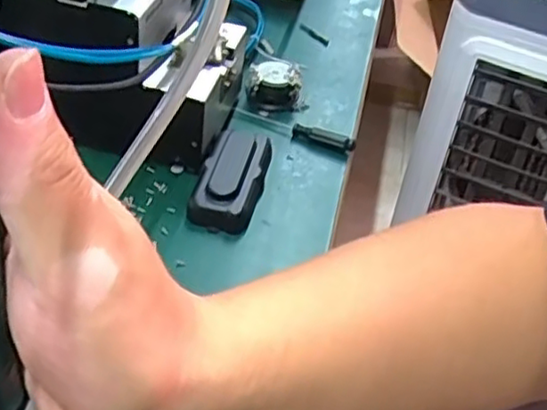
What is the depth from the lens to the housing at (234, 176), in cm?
56.1
